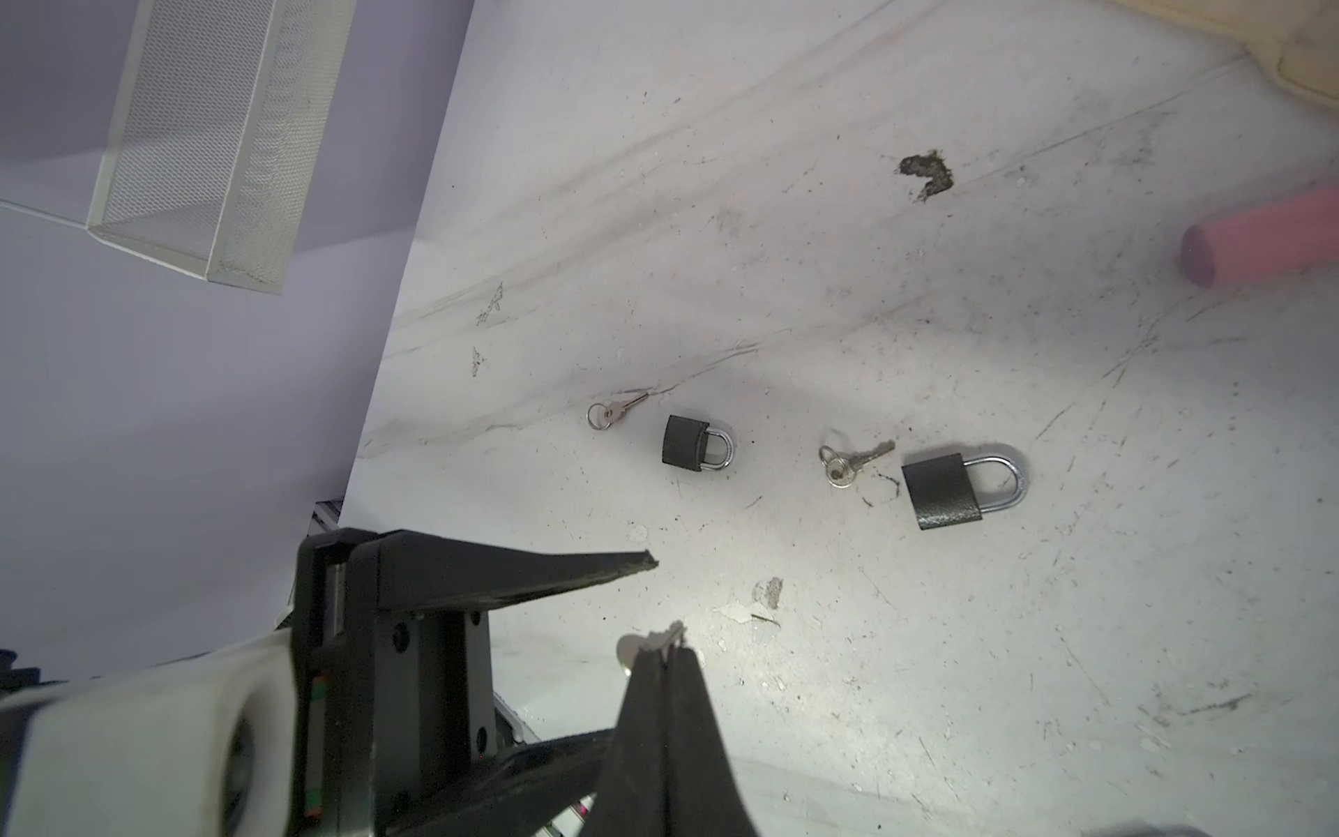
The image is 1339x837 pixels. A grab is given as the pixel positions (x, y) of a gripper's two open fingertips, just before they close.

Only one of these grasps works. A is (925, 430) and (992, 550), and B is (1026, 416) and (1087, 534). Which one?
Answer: A

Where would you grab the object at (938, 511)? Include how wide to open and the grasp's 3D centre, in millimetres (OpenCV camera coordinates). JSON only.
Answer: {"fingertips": [[946, 432], [984, 542]], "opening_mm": 53, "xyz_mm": [154, 39, 238]}

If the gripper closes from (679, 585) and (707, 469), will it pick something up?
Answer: No

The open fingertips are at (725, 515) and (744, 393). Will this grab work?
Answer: No

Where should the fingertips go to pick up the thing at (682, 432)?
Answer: [[695, 487], [709, 406]]

